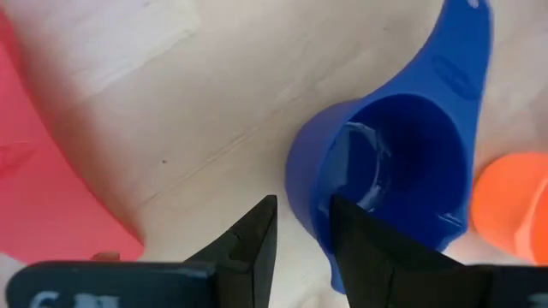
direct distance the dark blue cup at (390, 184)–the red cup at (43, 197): 5.9 inches
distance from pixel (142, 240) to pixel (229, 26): 3.9 inches
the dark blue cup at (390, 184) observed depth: 5.9 inches
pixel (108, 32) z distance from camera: 4.1 inches
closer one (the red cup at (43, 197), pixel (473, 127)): The red cup at (43, 197)
